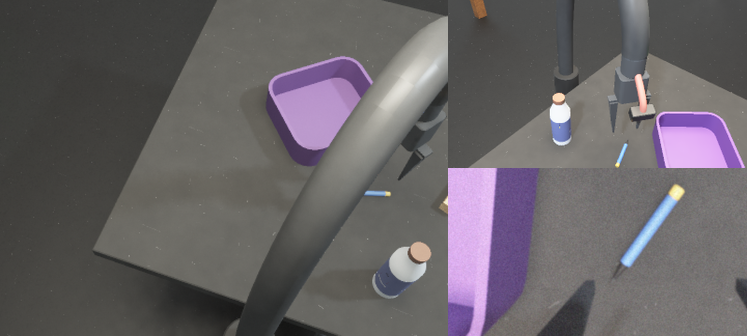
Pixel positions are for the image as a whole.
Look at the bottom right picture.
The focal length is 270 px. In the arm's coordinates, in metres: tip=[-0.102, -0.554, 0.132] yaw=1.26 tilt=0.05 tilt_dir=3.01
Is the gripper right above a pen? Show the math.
Pen: at (649, 229)
Where the gripper would land: (653, 230)
Error right in the image ≈ -0.004 m
Error up in the image ≈ 0.001 m
Image right, in the arm's axes = (cos(yaw), sin(yaw)) = (cos(1.26), sin(1.26)) = (0.306, 0.952)
Image up, in the arm's axes = (-sin(yaw), cos(yaw)) = (-0.952, 0.306)
Move = error right × image right + error up × image up = -0.004 × (0.306, 0.952) + 0.001 × (-0.952, 0.306) = (-0.002, -0.004) m
Goal = tip + move = (-0.102, -0.554) + (-0.002, -0.004) = (-0.104, -0.558) m
Length of the move = √((-0.002)² + (-0.004)²) = 0.004 m
Lined up (within 0.02 m)? 0.004 < 0.02, so yes
